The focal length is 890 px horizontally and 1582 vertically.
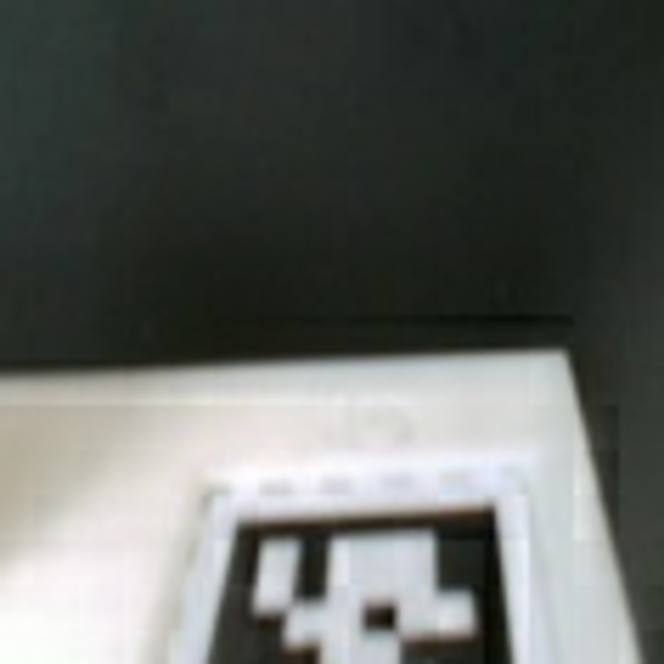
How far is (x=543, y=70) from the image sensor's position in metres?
0.093

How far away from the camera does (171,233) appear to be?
0.325ft

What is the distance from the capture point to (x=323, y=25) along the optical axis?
0.307ft

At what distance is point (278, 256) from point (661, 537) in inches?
1.91

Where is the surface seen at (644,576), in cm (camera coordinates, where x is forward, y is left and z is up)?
(10.3, -3.7, -1.7)

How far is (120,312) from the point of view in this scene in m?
0.101

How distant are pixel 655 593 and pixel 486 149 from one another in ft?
0.122

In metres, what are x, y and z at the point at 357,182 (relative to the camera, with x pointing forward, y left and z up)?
(0.096, -0.003, 0.009)

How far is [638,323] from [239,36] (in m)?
0.048

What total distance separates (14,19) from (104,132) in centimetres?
1.1

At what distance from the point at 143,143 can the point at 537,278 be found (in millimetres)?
43

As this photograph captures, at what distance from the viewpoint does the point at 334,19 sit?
0.093 metres

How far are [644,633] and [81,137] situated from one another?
2.82 inches

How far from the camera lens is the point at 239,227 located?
0.098 metres

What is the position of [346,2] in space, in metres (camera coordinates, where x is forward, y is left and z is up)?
(0.093, -0.001, 0.019)

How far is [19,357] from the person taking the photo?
10.3cm

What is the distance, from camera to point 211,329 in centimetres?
10.1

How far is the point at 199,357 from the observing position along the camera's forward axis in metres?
0.102
